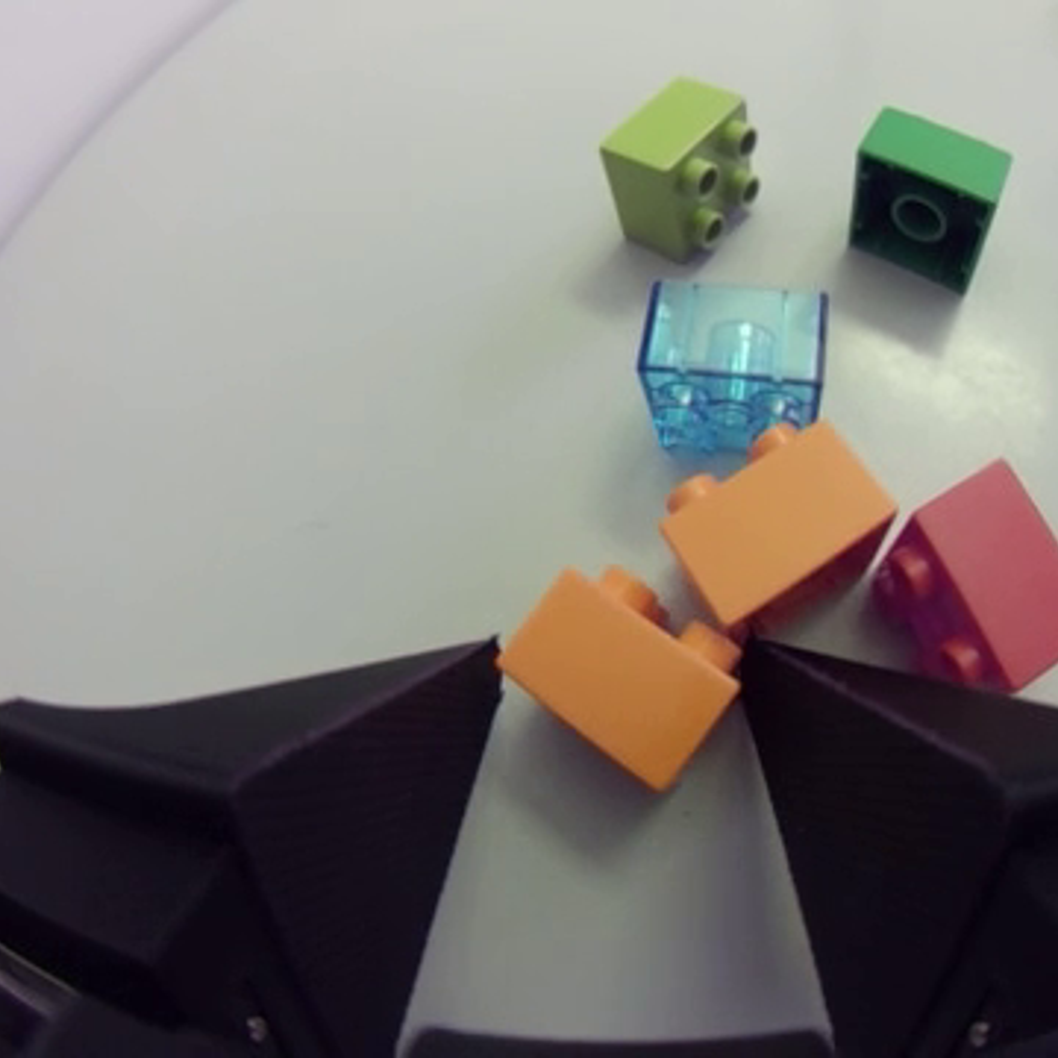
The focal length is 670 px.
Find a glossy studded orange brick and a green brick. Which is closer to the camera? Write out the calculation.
Glossy studded orange brick: pixel (636, 686), depth ≈ 9.0 cm
Green brick: pixel (677, 151), depth ≈ 12.8 cm
Compare the depths: 9.0 < 12.8
Answer: glossy studded orange brick
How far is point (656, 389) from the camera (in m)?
0.113
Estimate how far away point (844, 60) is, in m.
0.175
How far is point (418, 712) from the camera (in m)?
0.074
